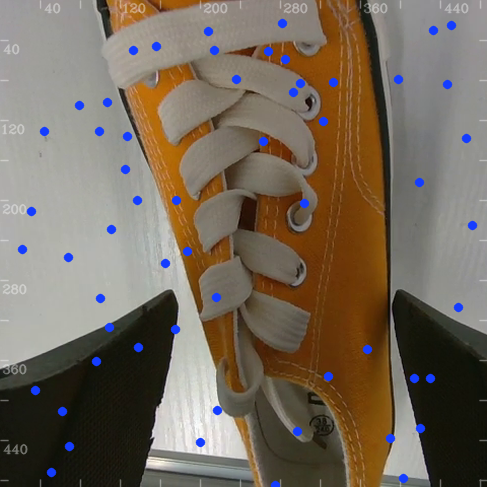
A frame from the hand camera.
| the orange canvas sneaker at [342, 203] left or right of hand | right |
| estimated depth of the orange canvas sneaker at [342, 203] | 11.5cm |
